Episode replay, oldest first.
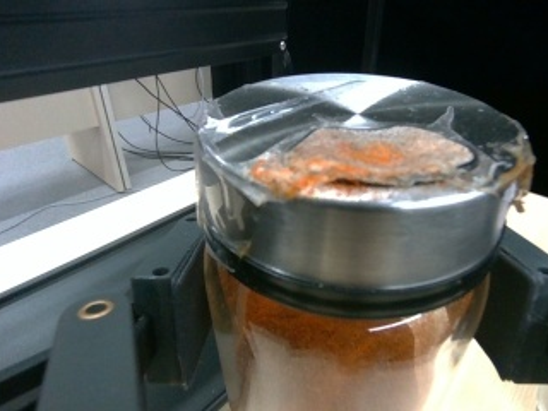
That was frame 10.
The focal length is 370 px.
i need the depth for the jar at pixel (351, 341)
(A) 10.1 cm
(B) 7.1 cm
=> B
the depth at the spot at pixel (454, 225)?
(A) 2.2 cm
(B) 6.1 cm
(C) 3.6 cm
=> B
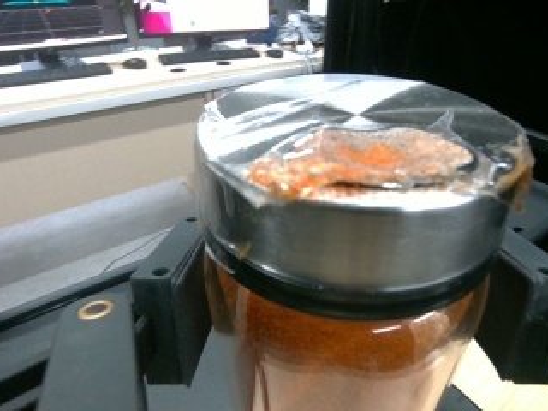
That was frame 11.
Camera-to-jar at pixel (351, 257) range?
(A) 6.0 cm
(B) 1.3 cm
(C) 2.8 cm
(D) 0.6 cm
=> A
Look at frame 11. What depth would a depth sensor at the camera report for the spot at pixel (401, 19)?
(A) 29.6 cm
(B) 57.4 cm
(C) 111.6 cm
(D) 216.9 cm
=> C
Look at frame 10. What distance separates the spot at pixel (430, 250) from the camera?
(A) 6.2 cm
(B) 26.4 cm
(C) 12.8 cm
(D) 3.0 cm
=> A
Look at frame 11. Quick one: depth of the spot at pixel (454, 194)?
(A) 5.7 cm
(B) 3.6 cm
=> A
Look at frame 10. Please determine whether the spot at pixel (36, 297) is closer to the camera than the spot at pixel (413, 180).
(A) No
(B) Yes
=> A
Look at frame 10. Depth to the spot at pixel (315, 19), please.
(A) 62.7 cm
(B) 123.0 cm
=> B
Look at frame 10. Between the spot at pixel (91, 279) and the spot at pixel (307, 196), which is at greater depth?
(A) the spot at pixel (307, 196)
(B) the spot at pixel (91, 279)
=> B
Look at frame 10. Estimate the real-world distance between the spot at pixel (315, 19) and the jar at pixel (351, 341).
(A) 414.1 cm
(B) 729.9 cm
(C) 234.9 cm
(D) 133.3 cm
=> D
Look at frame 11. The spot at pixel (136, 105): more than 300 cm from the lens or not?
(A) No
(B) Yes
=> A
